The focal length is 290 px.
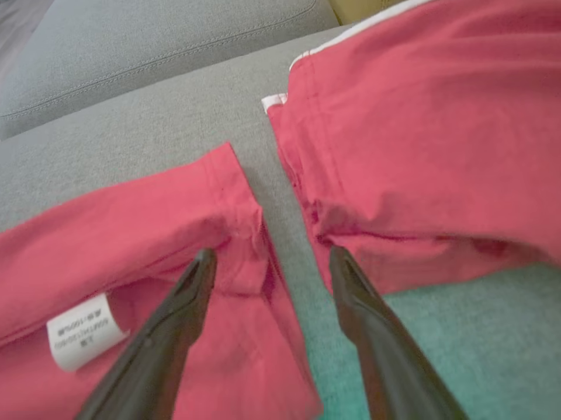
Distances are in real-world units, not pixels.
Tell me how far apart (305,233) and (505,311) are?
0.087 metres

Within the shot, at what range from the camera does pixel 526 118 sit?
0.396 ft

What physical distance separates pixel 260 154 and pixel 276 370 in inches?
4.78

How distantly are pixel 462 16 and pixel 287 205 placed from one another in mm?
129

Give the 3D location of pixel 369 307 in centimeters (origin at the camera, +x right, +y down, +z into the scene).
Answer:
(2.5, 2.7, 7.8)

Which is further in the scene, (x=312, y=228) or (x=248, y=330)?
(x=312, y=228)

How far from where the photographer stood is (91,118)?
0.251 m

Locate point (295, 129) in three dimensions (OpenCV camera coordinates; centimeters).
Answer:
(0.8, -4.1, 15.2)

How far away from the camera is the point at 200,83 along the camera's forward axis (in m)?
0.256

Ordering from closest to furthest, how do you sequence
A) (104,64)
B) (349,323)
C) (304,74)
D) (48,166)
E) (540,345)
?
(349,323) → (540,345) → (304,74) → (48,166) → (104,64)

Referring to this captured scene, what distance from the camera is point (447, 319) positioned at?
0.368 feet

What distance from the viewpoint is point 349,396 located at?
10.1 centimetres

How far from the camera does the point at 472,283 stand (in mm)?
119

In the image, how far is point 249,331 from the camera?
10.9cm

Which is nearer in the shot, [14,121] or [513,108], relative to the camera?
[513,108]

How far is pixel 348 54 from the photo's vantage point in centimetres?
16.7

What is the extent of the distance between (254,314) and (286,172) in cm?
7.8

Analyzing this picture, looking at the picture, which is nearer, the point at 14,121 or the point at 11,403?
the point at 11,403

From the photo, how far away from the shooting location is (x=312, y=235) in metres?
0.137

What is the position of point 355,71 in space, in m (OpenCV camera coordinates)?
(0.040, -0.074, 0.161)

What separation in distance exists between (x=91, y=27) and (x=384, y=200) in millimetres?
527

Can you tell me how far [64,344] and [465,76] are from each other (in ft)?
0.647

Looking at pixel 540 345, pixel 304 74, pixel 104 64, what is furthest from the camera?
pixel 104 64
